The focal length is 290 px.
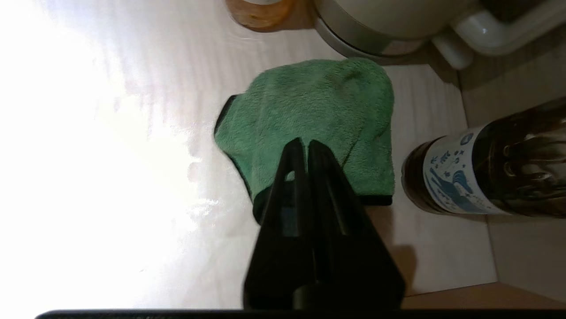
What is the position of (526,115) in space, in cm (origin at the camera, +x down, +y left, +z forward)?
(-2.4, -12.6, 14.5)

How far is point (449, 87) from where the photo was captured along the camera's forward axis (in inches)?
11.24

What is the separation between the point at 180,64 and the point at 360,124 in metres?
0.176

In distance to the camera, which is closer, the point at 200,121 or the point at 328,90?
the point at 328,90

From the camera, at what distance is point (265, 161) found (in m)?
0.206

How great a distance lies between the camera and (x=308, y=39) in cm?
28.2

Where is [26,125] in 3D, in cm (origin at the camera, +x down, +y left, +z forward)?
(-3.0, 22.2, 24.2)

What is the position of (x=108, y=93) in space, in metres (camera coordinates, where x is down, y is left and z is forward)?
(-0.060, 0.158, 0.254)

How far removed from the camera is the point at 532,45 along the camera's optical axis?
20.4cm

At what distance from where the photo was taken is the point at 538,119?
0.135m

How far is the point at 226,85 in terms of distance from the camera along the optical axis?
26.7cm

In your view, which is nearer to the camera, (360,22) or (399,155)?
(360,22)

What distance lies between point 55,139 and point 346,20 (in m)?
0.265

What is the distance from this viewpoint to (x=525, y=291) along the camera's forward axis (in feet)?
0.787

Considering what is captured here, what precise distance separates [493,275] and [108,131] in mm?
381

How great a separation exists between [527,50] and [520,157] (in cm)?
12.2

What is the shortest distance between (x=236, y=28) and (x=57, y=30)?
161mm

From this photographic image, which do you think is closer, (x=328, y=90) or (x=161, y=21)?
(x=328, y=90)

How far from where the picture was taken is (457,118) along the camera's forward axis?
28.2 cm

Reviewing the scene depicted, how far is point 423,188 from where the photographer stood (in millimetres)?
224

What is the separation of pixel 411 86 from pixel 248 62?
6.46 inches
